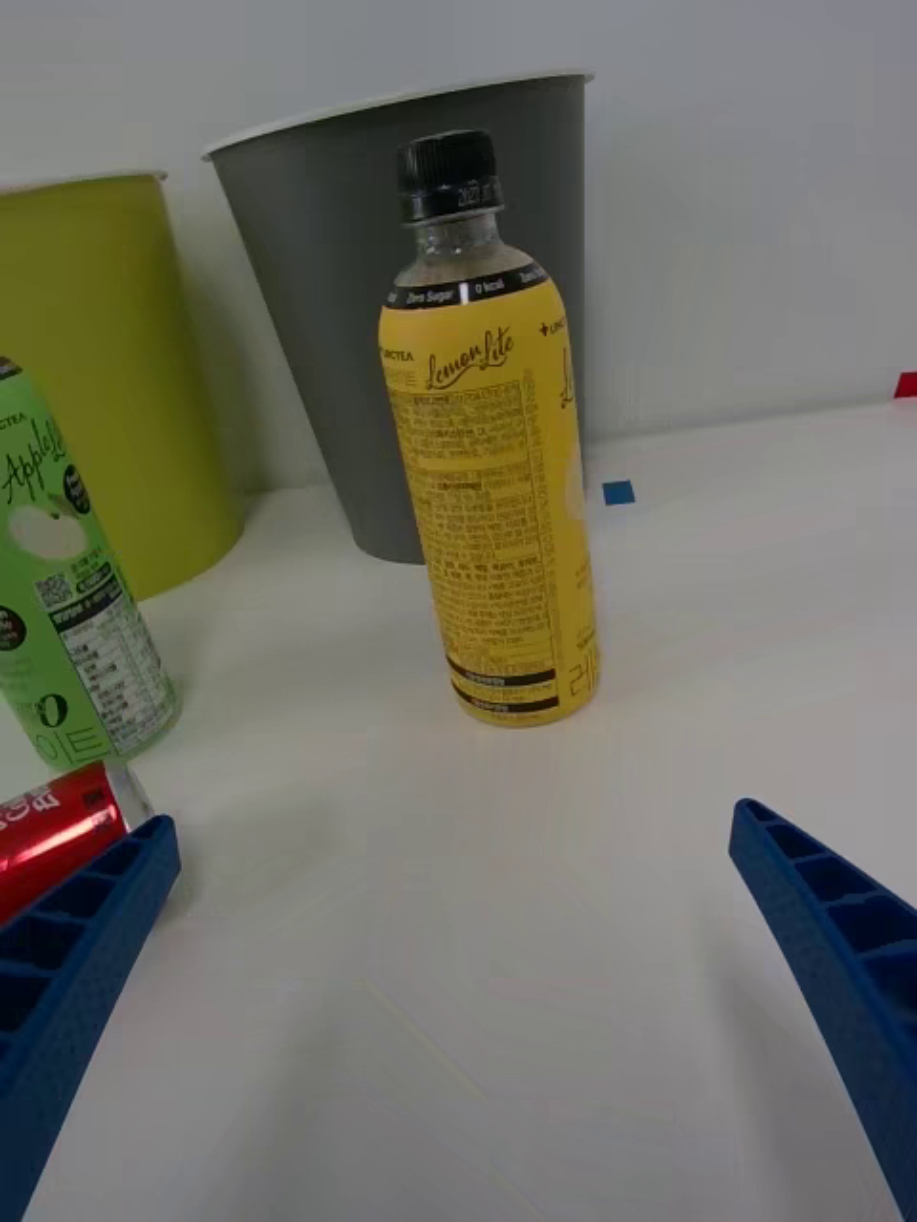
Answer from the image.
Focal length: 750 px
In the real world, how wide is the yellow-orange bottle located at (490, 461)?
6.1 centimeters

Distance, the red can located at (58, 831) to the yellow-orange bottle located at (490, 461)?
17.6 centimeters

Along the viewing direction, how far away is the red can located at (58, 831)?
22.5 centimeters

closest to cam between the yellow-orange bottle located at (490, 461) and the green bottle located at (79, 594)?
The yellow-orange bottle

